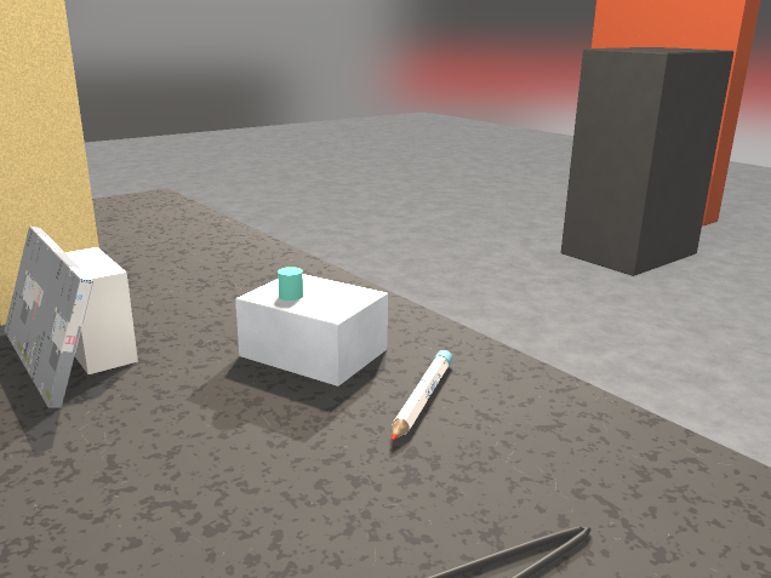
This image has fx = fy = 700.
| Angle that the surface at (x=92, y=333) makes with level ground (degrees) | 90 |
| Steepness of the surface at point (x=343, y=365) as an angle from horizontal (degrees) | 90 |
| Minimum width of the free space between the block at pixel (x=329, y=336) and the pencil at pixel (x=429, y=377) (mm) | 38 |
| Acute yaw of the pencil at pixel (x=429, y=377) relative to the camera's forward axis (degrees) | 20 |
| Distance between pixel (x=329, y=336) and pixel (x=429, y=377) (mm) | 65 |
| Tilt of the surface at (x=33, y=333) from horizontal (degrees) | 69 |
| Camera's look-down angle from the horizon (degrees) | 21 |
